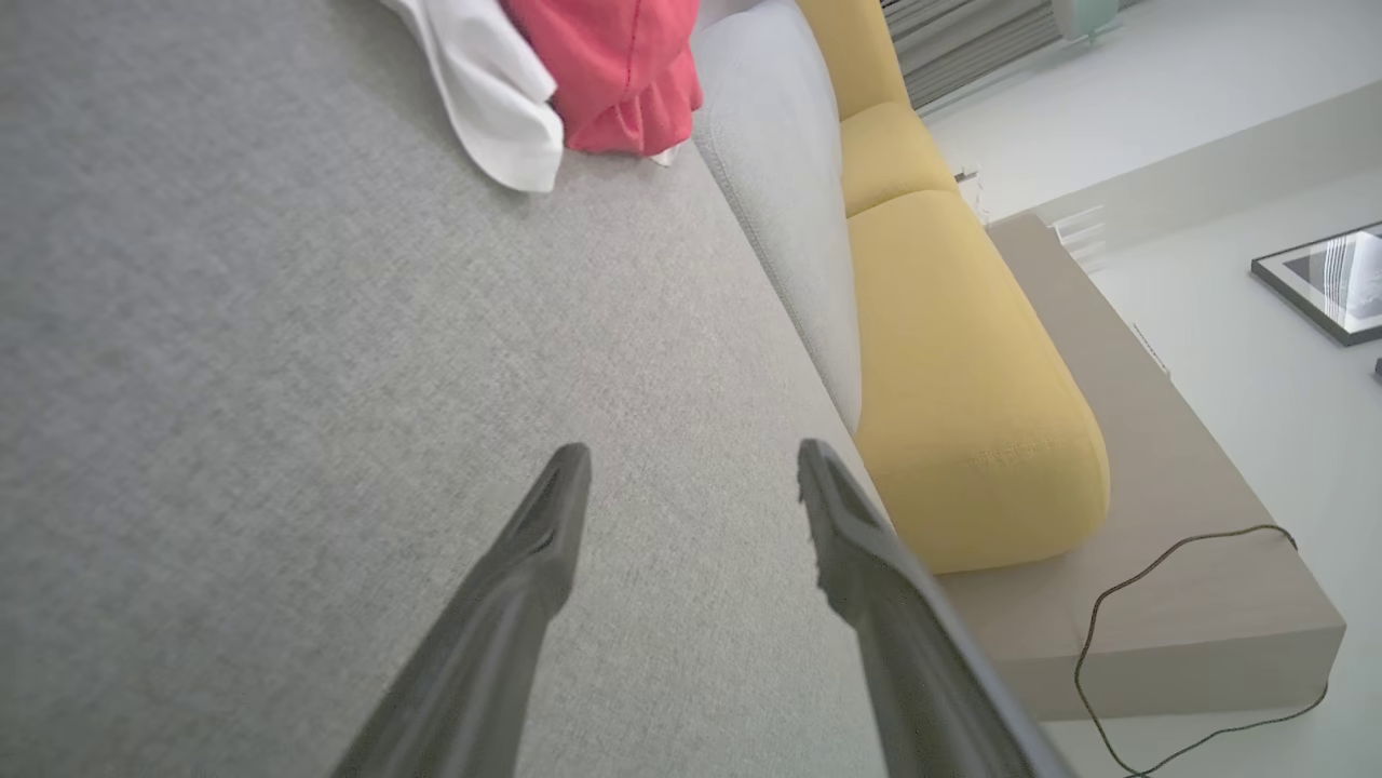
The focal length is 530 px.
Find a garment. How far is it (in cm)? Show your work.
Pixel: (497, 84)
Edge pixels: (445, 106), (537, 55)
Span in the image = √((537 - 445)² + (106 - 55)²) = 105 px
True span ≈ 3.5 cm
Distance from the camera = focal length · true span / span in the image = 530 · 3.5 / 105 = 17.7 cm
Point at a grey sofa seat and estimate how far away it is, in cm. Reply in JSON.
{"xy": [324, 327], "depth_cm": 12.4}
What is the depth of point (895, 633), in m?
0.067
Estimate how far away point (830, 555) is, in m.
0.084
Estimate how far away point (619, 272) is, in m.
0.232
